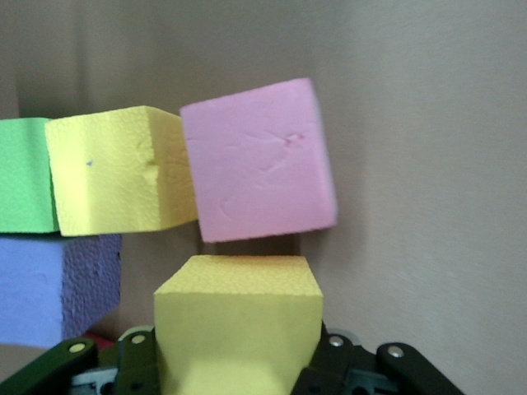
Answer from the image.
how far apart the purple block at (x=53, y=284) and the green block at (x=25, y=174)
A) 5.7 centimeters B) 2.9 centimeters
A

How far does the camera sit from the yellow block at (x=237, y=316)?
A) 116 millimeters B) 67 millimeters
A

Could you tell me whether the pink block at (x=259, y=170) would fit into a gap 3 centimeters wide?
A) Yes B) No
B

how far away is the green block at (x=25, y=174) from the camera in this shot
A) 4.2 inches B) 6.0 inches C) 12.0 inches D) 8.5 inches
B

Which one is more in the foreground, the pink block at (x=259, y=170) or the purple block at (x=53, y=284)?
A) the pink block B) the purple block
A

